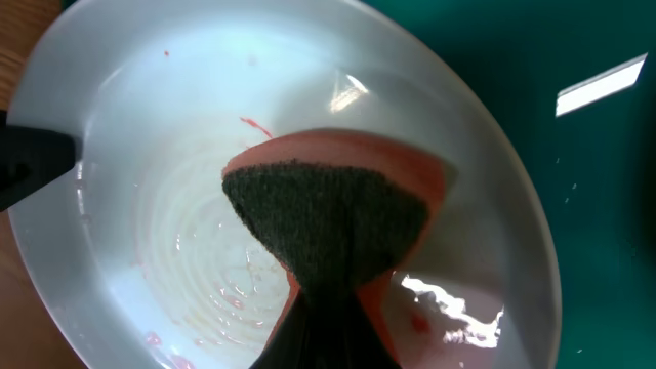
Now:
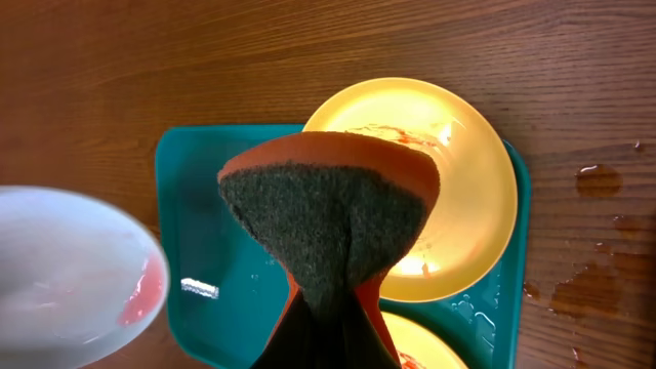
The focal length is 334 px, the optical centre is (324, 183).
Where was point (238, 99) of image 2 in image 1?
out of view
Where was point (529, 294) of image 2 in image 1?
out of view
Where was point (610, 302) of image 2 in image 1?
out of view
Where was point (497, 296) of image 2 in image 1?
out of view
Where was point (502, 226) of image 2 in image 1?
out of view
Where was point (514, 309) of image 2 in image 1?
out of view
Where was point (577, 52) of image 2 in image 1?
out of view
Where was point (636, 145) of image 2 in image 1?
out of view
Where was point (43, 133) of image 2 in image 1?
out of view
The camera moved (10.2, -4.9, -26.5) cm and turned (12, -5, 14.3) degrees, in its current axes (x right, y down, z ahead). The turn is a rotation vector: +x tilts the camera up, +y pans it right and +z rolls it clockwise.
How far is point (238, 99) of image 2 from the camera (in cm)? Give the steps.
In image 1: out of view, so can't triangulate
Depth ≈ 37.0 cm
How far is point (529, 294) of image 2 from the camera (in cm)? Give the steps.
In image 1: out of view, so can't triangulate
Depth ≈ 25.8 cm
